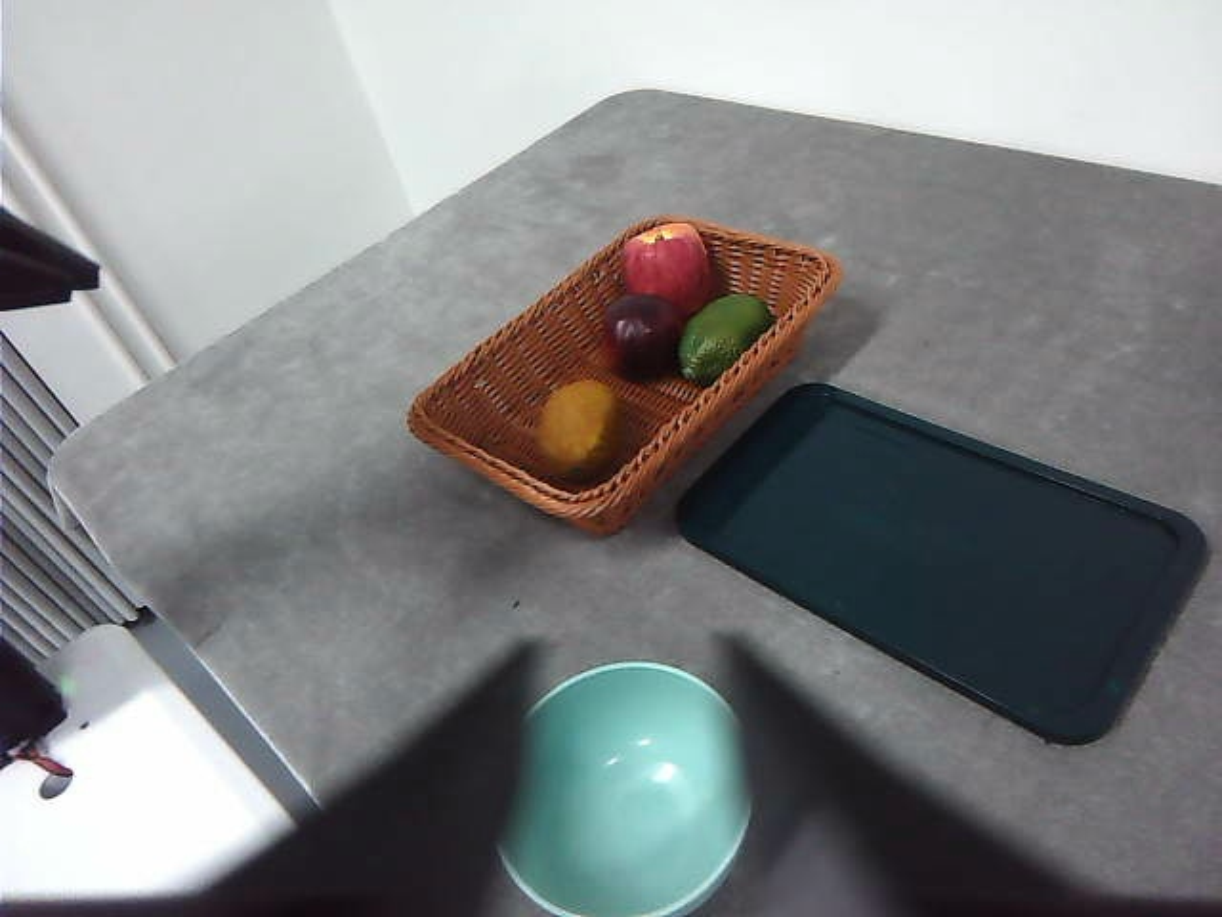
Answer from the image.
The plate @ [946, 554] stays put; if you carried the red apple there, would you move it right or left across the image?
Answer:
Right
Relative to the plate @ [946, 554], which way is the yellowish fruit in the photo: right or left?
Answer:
Left
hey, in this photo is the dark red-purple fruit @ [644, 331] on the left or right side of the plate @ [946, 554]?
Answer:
Left
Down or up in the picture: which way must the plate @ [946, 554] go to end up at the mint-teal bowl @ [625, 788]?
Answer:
Down
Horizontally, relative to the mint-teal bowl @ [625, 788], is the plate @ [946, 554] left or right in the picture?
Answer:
Right
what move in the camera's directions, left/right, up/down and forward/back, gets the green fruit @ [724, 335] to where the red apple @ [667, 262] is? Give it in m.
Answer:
0.037 meters to the left / 0.061 meters up / 0.051 meters forward
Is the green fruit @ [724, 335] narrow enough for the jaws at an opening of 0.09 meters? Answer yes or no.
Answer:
Yes
